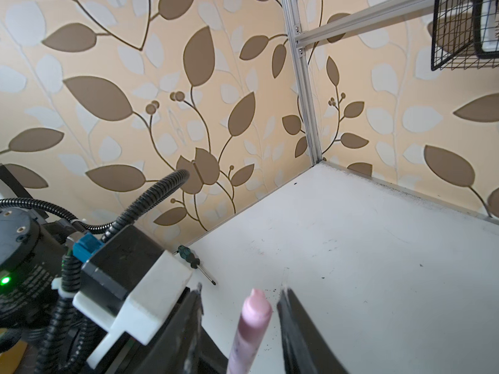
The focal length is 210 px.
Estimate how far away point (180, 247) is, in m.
0.663
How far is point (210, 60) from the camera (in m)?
0.634
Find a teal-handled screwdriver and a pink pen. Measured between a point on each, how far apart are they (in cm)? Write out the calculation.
Teal-handled screwdriver: at (184, 251), depth ≈ 64.5 cm
Pink pen: at (256, 310), depth ≈ 8.1 cm
Gap across the image ≈ 23.7 cm
Depth gap = 64.5 − 8.1 = 56.4 cm
Total distance = √(gap across the image² + depth gap²) = √(23.7² + 56.4²) = 61.2 cm
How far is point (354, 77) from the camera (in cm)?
60.1
